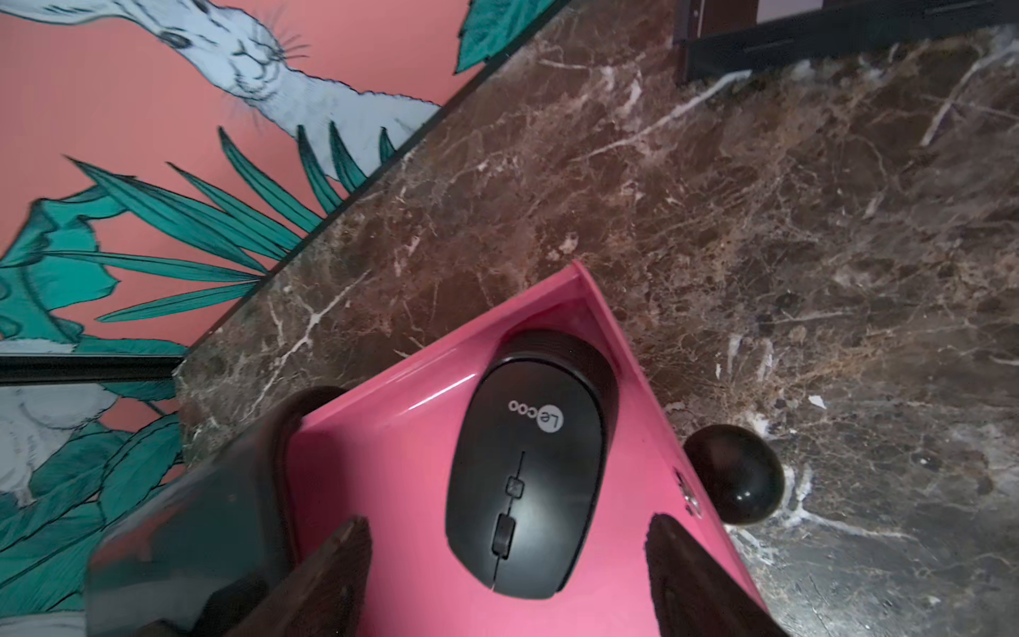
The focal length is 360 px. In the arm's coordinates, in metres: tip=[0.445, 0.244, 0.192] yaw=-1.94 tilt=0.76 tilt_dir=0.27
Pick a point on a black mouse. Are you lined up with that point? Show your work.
Black mouse: at (525, 536)
Going straight down, the gripper lands at: (546, 501)
Error right in the picture ≈ -0.007 m
Error up in the picture ≈ -0.011 m
Picture right, in the arm's axes = (cos(yaw), sin(yaw)) = (cos(-1.94), sin(-1.94)) = (-0.361, -0.933)
Picture up, in the arm's axes = (-sin(yaw), cos(yaw)) = (0.933, -0.361)
Move = error right × picture right + error up × picture up = -0.007 × (-0.361, -0.933) + (-0.011) × (0.933, -0.361) = (-0.008, 0.011) m
New position = tip + move = (0.445, 0.244) + (-0.008, 0.011) = (0.437, 0.255) m
Length of the move = √((-0.008)² + 0.011²) = 0.014 m
Lined up (within 0.02 m)? 0.014 < 0.02, so yes
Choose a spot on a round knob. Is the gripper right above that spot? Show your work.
Round knob: at (734, 461)
Going straight down, the gripper lands at: (546, 501)
Error right in the picture ≈ 0.055 m
Error up in the picture ≈ 0.014 m
Picture right, in the arm's axes = (cos(yaw), sin(yaw)) = (cos(-1.94), sin(-1.94)) = (-0.361, -0.933)
Picture up, in the arm's axes = (-sin(yaw), cos(yaw)) = (0.933, -0.361)
Move = error right × picture right + error up × picture up = 0.055 × (-0.361, -0.933) + 0.014 × (0.933, -0.361) = (-0.007, -0.056) m
New position = tip + move = (0.445, 0.244) + (-0.007, -0.056) = (0.438, 0.188) m
Length of the move = √((-0.007)² + (-0.056)²) = 0.056 m
Lined up (within 0.02 m)? 0.056 ≥ 0.02, so no
